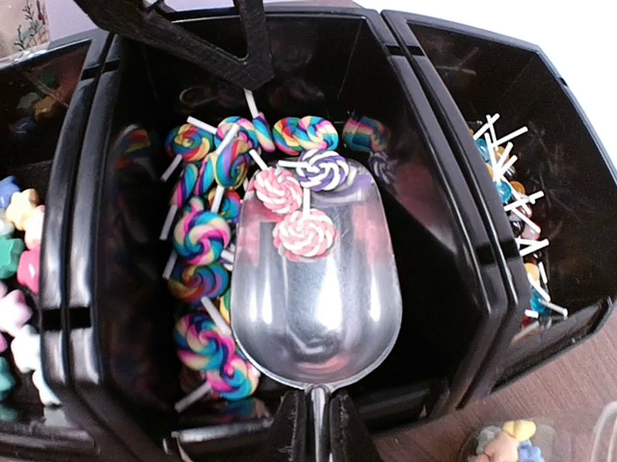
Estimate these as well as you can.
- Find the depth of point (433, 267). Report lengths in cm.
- About 10.7 centimetres.
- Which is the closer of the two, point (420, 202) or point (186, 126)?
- That would be point (420, 202).
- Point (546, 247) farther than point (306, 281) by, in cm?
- Something like 6.7 centimetres.
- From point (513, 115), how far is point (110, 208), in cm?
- The distance is about 23.5 centimetres.
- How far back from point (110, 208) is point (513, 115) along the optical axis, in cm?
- Looks like 10.5 centimetres.
